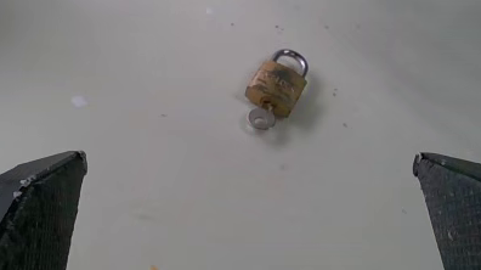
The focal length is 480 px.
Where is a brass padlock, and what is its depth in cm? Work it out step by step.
Position in the image: (275, 89)
Edges: (253, 76), (296, 101)
Size in the image = sqrt((296 - 253)^2 + (101 - 76)^2) = 50 px
Real size: about 2.4 cm
Distance from the camera = focal length * real size / size in the image = 480 * 2.4 / 50 = 23.0 cm
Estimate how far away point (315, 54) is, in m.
0.269
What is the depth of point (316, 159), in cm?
22.2
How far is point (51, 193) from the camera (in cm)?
8.2
